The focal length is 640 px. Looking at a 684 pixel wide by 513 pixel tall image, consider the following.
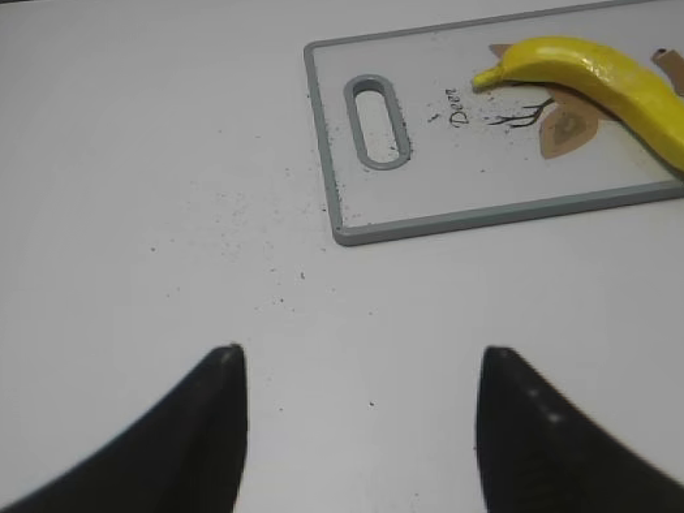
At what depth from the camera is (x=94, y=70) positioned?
1.845 ft

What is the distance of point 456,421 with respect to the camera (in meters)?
0.352

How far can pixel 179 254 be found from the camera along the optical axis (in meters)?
0.433

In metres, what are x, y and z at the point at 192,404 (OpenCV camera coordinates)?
(-0.022, 0.022, 0.096)

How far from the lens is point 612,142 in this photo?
1.511 feet

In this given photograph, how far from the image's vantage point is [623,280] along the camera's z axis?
0.399 metres

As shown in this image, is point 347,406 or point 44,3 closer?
point 347,406

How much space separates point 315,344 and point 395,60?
27.4 cm

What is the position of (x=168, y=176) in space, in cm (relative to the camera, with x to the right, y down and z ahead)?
(-12.9, -6.0, 47.8)

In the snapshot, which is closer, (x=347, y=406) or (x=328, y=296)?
(x=347, y=406)

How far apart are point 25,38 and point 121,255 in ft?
0.985

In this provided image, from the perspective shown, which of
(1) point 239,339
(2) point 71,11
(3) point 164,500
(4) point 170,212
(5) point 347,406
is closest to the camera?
(3) point 164,500

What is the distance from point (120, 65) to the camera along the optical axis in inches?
22.20

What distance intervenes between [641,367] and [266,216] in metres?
0.254

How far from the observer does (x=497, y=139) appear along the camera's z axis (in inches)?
18.50

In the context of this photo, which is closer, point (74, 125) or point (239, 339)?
point (239, 339)

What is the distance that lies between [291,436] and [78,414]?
4.79 inches

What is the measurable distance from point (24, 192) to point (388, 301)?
286 millimetres

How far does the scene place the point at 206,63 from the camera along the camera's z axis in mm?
559

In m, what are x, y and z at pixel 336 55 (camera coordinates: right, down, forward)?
(-0.005, -0.175, 0.549)

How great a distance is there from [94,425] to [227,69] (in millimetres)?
319

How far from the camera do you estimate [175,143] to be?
19.64 inches

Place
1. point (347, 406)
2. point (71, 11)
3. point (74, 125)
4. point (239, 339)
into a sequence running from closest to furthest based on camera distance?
point (347, 406) < point (239, 339) < point (74, 125) < point (71, 11)
